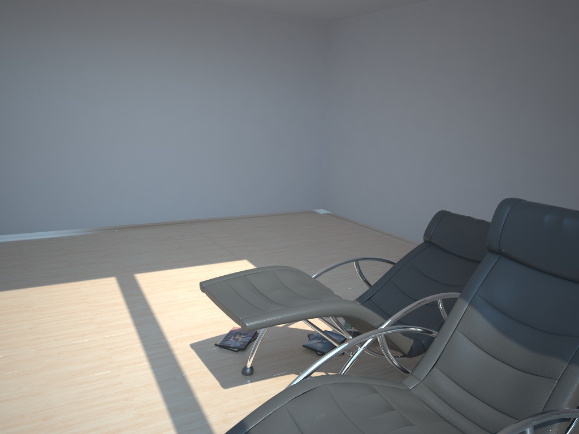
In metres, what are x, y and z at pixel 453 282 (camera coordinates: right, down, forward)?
(1.05, 0.42, 3.21)

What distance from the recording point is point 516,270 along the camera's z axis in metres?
2.39

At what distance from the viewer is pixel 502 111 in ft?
16.9

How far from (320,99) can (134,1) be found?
9.84 feet

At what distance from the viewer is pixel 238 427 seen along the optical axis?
75.7 inches

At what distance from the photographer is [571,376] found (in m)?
1.93

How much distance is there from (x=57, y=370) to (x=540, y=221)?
114 inches

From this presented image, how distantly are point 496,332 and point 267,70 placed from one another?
5771mm

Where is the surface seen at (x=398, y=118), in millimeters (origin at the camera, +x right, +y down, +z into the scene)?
(1416, -1270, 6489)

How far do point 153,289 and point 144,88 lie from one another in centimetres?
305

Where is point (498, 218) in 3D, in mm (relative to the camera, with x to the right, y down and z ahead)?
(1035, 7, 2478)

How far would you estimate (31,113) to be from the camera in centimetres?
587

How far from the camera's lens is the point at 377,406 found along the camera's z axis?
2018mm

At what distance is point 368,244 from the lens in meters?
6.30

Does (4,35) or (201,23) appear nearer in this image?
(4,35)

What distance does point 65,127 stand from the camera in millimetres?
6084

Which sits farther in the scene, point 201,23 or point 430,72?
point 201,23

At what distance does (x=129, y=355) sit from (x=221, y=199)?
412 cm

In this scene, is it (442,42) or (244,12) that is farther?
(244,12)

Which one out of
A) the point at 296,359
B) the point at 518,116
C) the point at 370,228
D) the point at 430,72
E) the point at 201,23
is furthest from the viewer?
the point at 370,228

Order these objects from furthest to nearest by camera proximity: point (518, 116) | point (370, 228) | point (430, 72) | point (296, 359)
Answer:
point (370, 228) → point (430, 72) → point (518, 116) → point (296, 359)

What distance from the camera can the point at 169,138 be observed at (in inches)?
265

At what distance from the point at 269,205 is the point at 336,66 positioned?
2341 millimetres
